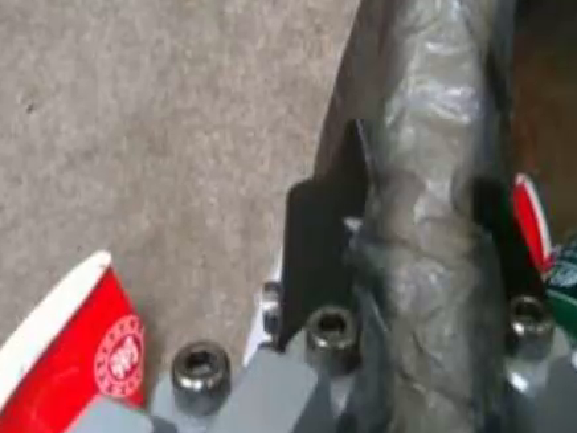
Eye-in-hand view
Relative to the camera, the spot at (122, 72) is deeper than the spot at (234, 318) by 76 millimetres.
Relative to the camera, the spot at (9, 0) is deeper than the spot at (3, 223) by 82 millimetres.
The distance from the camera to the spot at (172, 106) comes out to 509 millimetres.
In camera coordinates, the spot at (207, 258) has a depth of 460 millimetres.
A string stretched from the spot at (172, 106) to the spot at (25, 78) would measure 116 millimetres.
